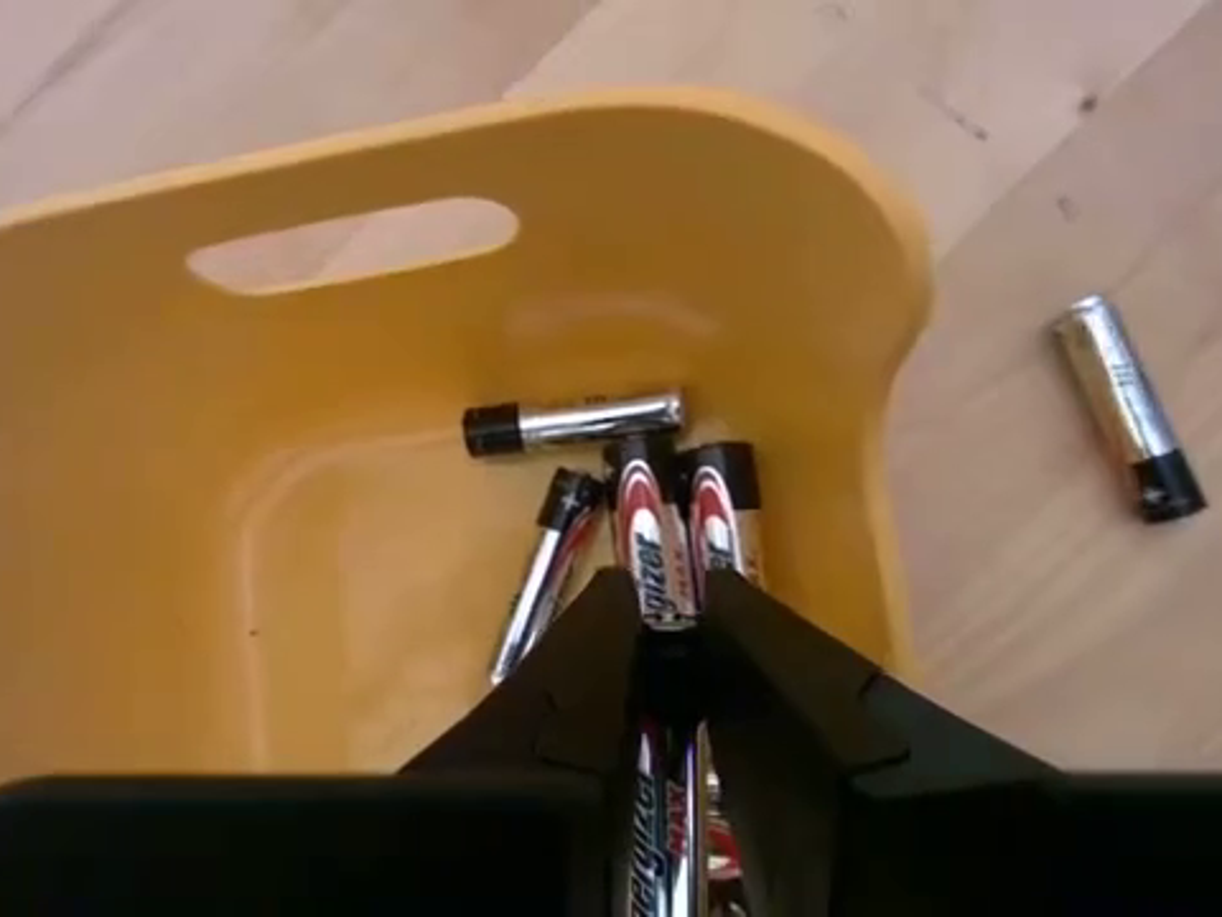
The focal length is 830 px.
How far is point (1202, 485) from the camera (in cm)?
15.2
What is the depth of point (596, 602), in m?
0.093
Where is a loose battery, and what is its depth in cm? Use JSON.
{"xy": [1121, 406], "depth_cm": 15.1}
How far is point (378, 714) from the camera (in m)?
0.163
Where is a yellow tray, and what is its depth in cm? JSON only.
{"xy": [72, 485], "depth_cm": 14.1}
